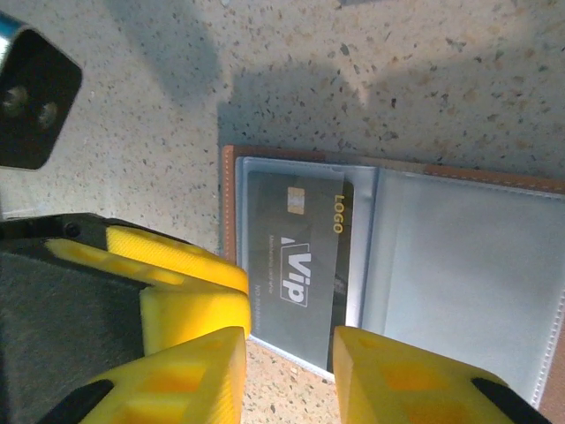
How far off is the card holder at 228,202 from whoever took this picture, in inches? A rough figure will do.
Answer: Maybe 7 in.
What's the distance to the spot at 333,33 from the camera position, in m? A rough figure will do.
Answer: Close to 0.14 m.
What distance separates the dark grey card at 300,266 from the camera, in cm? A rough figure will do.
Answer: Its depth is about 15 cm.
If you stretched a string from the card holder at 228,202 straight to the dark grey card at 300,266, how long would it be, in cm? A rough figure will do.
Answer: Approximately 6 cm.
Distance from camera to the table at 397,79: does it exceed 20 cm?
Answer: no
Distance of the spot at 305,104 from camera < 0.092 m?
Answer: no
